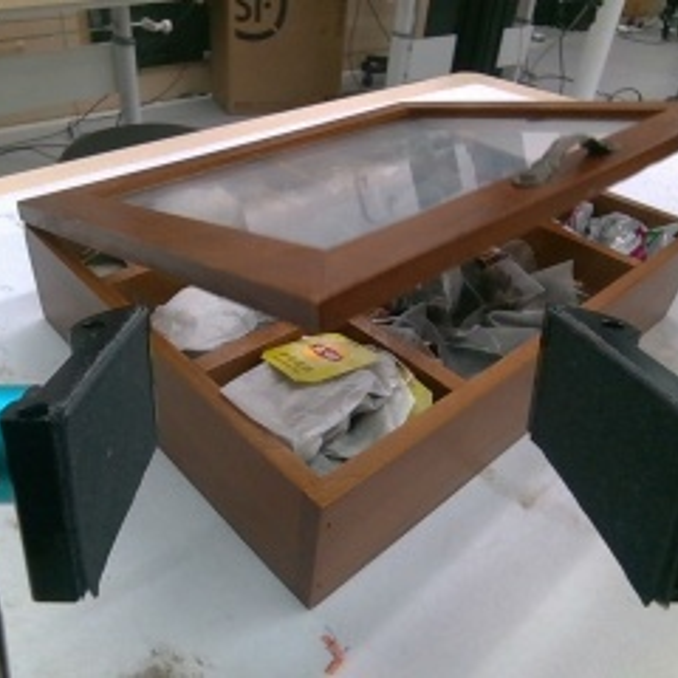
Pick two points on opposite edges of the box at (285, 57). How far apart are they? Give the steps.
Physical span ~ 56.2 cm
Edge pixels: (213, 57), (340, 57)
Apparent span = 340 - 213 = 127 px
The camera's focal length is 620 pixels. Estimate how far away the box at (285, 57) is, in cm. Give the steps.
Depth = focal length * physical span / apparent span = 620 * 56.2 / 127 = 274.4 cm
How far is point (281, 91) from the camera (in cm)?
268.5
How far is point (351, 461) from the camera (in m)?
0.168
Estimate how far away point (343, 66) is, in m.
2.975
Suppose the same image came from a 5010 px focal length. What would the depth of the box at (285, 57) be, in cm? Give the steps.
Depth = focal length * physical span / apparent span = 5010 * 56.2 / 127 = 2217.0 cm
